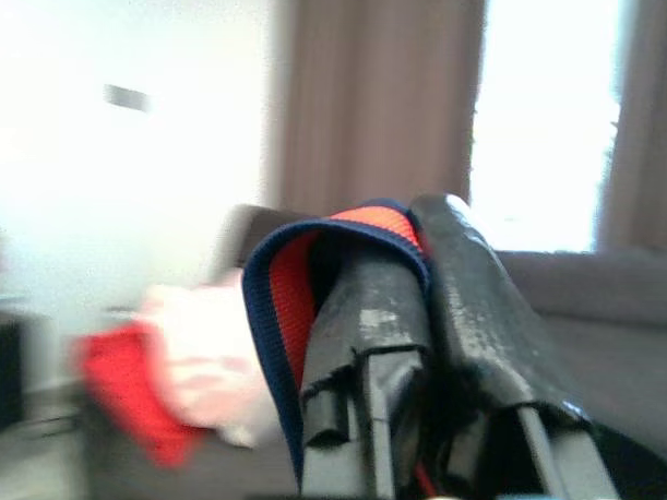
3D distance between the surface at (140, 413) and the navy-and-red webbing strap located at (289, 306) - 37.6 in.
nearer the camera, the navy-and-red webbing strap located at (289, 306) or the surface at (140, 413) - The navy-and-red webbing strap located at (289, 306).
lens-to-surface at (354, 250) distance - 2.7 in.
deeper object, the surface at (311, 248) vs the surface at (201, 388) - The surface at (201, 388).
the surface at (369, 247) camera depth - 2.7 in.
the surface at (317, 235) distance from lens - 3.0 in.
